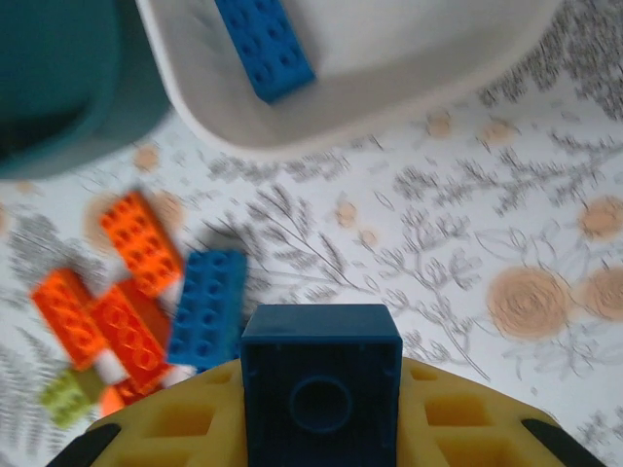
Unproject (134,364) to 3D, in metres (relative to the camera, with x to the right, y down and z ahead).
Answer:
(-0.111, 0.081, 0.234)

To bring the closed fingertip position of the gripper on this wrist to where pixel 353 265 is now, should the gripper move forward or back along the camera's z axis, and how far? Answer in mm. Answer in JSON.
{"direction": "forward", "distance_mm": 125}

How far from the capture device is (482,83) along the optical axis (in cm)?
13.5

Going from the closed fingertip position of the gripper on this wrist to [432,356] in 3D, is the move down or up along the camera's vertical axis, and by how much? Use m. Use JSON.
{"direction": "down", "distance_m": 0.033}

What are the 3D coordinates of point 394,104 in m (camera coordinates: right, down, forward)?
(0.043, -0.069, 0.204)

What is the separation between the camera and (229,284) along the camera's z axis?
21.0 centimetres

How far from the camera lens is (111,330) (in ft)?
0.779

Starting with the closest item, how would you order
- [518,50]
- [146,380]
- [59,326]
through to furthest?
[518,50]
[146,380]
[59,326]

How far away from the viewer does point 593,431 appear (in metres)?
0.194

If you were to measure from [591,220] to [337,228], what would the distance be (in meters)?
0.130

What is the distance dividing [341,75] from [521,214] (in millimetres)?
121

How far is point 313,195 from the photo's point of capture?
0.221 meters

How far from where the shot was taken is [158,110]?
22.4 centimetres

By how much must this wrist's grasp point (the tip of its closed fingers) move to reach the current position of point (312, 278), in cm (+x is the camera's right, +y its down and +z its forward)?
(-0.2, -0.9, 13.1)

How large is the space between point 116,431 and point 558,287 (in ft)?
0.678

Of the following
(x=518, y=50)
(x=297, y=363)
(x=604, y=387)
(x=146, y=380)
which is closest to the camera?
(x=297, y=363)

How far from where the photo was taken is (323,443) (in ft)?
0.244

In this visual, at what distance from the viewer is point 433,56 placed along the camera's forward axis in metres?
0.197

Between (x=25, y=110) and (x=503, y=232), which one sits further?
(x=25, y=110)

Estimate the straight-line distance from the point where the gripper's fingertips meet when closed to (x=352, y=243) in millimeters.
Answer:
129

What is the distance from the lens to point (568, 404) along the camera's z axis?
19.7 centimetres

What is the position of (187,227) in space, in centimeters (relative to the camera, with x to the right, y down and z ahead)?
(-8.1, -0.4, 24.1)

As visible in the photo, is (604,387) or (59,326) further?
(59,326)

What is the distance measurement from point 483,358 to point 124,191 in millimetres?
242

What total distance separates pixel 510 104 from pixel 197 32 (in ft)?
0.547

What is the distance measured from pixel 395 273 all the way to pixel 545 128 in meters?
0.107
